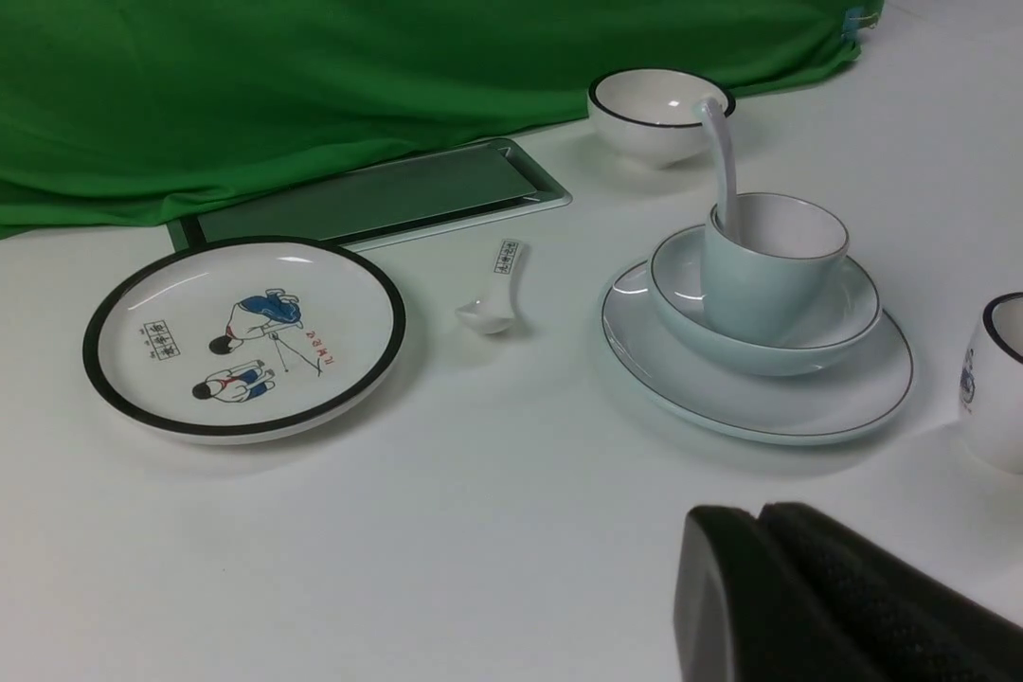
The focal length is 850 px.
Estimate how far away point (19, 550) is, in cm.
41.9
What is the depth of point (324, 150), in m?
0.685
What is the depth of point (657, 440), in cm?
47.2
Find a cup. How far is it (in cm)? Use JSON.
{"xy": [772, 263], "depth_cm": 44.9}
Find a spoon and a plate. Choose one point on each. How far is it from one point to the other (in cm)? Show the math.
Spoon: at (486, 314), depth ≈ 53.6 cm
Plate: at (246, 334), depth ≈ 53.3 cm
Difference in the image plane ≈ 15.0 cm
Depth difference = 53.6 - 53.3 = 0.3 cm
Total distance = √(difference in the image plane² + depth difference²) = √(15.0² + 0.3²) = 15.0 cm
